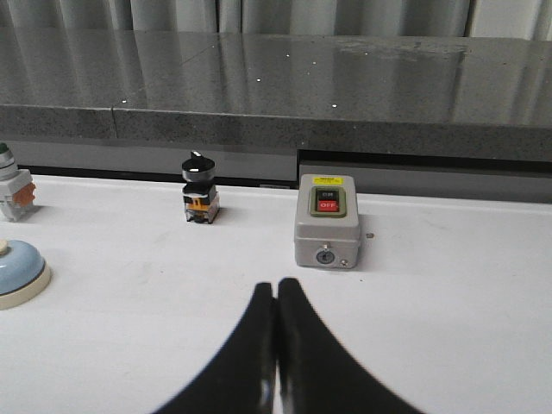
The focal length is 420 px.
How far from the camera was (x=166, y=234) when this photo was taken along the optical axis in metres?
0.43

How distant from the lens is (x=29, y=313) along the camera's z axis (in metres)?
0.34

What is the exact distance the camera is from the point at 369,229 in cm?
43.6

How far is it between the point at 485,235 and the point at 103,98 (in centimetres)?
46.6

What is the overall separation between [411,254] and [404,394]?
15.4 cm

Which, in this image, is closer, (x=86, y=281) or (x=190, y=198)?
(x=86, y=281)

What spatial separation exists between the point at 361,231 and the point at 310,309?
0.35 metres

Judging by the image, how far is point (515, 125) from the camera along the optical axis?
437 mm

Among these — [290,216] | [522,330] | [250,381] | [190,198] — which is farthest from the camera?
[290,216]

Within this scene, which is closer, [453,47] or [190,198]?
[190,198]

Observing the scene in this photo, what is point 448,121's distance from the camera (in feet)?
1.48

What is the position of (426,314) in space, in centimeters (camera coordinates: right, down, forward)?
(11.5, 9.1, 33.3)

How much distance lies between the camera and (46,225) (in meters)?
0.45

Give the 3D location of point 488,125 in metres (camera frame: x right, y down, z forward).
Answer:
(0.215, -0.074, 0.438)

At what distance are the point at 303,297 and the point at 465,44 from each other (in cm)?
90.9

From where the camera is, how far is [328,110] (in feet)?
1.60

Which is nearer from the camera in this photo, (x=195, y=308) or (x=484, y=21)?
(x=195, y=308)

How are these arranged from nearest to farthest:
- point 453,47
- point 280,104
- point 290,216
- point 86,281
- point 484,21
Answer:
point 86,281 → point 290,216 → point 280,104 → point 453,47 → point 484,21

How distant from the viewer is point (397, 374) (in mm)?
286

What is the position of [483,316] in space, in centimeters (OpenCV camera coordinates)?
(15.9, 9.2, 33.1)

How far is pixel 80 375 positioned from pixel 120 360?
0.085 feet

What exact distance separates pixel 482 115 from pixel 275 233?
0.26 meters

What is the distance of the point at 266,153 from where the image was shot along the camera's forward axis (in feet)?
1.65
